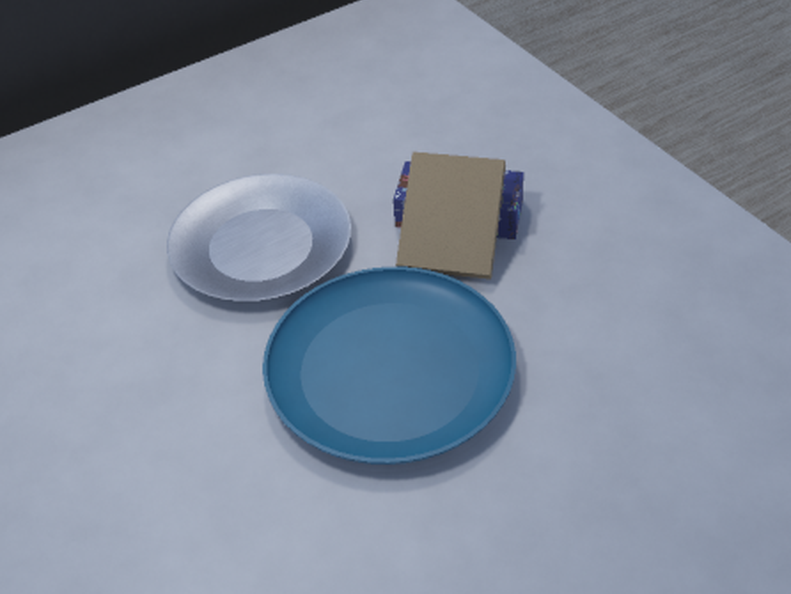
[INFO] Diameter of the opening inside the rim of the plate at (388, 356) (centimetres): 21.7 centimeters
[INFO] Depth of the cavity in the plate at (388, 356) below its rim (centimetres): 1.7 centimeters
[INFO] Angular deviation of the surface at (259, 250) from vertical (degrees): 90°
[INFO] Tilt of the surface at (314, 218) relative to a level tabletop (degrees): 21°
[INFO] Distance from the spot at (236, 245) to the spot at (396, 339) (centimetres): 21.0 centimeters
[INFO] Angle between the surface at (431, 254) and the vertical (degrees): 57°
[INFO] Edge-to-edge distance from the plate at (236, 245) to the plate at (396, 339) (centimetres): 0.7 centimeters
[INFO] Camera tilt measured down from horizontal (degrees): 46°
